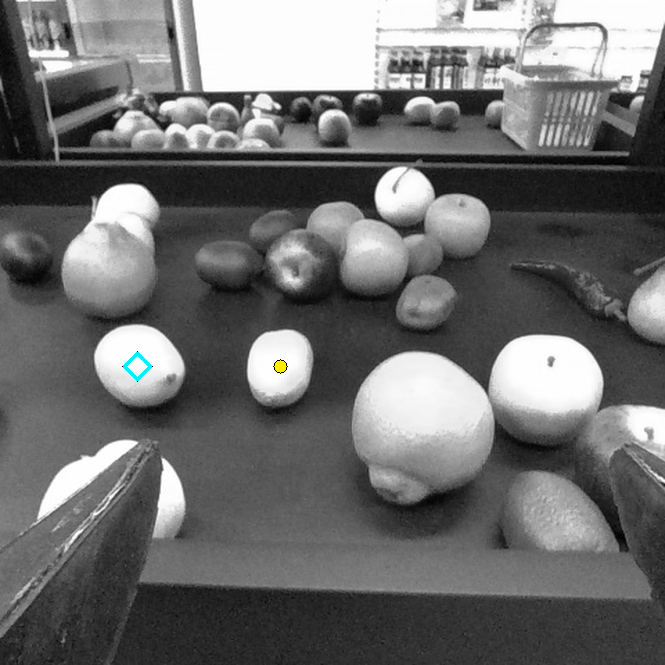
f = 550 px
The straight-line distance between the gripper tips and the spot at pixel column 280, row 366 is 37.8 centimeters.
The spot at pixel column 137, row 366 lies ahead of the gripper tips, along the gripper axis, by 30.4 centimeters.
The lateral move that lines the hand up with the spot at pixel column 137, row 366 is 17.2 centimeters to the left.
